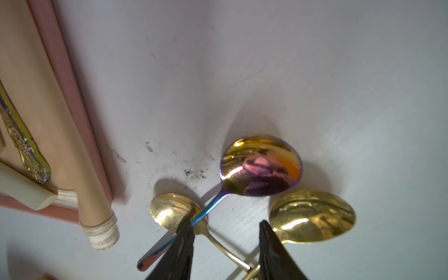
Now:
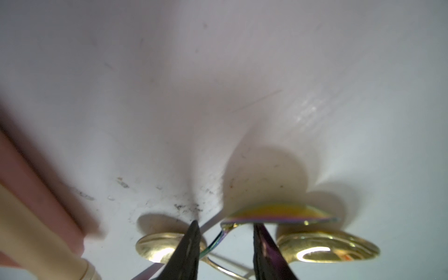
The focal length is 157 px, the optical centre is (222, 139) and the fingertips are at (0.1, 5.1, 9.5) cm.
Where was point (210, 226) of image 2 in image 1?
[211, 196]
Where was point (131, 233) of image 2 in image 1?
[148, 199]
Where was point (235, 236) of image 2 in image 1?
[231, 208]
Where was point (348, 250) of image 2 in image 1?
[328, 218]
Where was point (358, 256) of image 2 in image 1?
[337, 227]
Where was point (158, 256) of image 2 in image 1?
[163, 214]
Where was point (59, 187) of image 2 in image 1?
[104, 149]
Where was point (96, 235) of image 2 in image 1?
[121, 199]
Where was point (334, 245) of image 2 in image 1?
[316, 213]
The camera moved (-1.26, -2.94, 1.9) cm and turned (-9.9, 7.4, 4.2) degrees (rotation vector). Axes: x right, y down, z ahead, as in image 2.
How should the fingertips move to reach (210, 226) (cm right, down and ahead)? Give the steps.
In image 1: (211, 196)
Lens distortion: small
Corrected for the turn = (211, 196) rotated by (9.9, -7.4, -4.2) degrees = (194, 169)
Shift in y = 169 - 226 = -57 px
Pixels from centre = 169 - 139 = 30 px
Depth = (focal length × move down - pixels from centre × move ahead) / shift = (157 × (-2.94) - 30 × 1.9) / (-57) = (-461.58 - 57) / (-57) = -518.58 / (-57) = 9.1 cm
Right of the camera ≈ -0.7 cm
Down from the camera ≈ 4.7 cm
From the fingertips = (right, down, depth) - fingertips = (-0.7, 4.7, 9.1) - (0.1, 5.1, 9.5) = (-0.8, -0.4, -0.4) cm
Between the fingers? yes
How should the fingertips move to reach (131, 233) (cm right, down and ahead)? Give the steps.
In image 1: (148, 199)
Lens distortion: small
Corrected for the turn = (148, 199) rotated by (9.9, -7.4, -4.2) degrees = (130, 179)
Shift in y = 179 - 233 = -54 px
Pixels from centre = 179 - 139 = 40 px
Depth = (focal length × move down - pixels from centre × move ahead) / shift = (157 × (-2.94) - 40 × 1.9) / (-54) = (-461.58 - 76) / (-54) = -537.58 / (-54) = 10.0 cm
Right of the camera ≈ -5.8 cm
Down from the camera ≈ 5.6 cm
From the fingertips = (right, down, depth) - fingertips = (-5.8, 5.6, 10.0) - (0.1, 5.1, 9.5) = (-5.9, 0.5, 0.5) cm
Between the fingers? no
